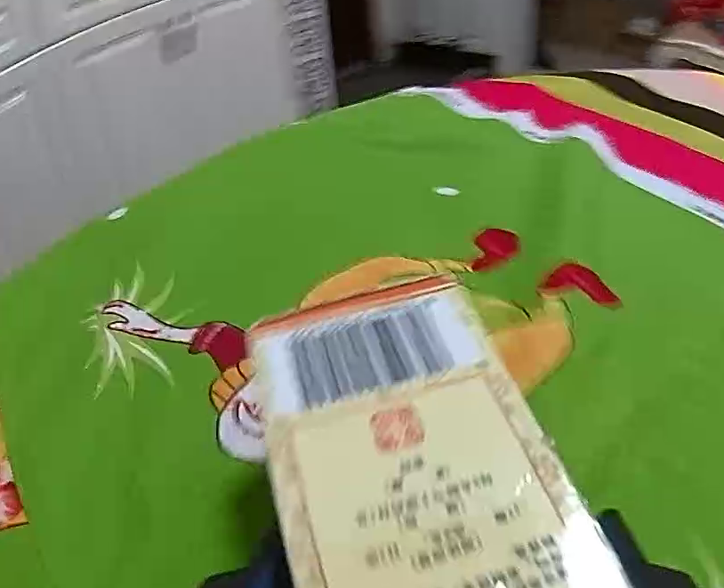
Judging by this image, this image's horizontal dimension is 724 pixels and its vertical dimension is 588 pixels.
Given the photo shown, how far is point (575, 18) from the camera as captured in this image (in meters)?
3.24

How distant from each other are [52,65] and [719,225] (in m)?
1.52

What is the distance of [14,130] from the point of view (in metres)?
1.19

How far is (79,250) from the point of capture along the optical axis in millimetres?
280

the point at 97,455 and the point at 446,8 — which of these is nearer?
the point at 97,455

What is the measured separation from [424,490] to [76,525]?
0.414 feet

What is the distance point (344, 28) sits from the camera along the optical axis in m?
2.96

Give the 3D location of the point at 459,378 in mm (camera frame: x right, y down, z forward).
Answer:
(19, 17, 106)

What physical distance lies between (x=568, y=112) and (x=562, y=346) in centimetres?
22.4

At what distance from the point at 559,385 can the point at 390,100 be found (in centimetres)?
27.3

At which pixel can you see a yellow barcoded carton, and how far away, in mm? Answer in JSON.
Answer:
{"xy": [442, 505], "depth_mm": 86}

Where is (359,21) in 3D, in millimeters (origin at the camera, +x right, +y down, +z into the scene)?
(-67, -1616, 2976)

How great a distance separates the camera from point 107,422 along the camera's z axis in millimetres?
181

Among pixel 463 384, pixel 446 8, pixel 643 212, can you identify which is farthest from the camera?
pixel 446 8

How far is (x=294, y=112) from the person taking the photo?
6.335 ft

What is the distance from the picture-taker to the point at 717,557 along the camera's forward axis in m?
0.11

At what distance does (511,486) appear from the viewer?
0.09 m

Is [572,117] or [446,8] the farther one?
[446,8]
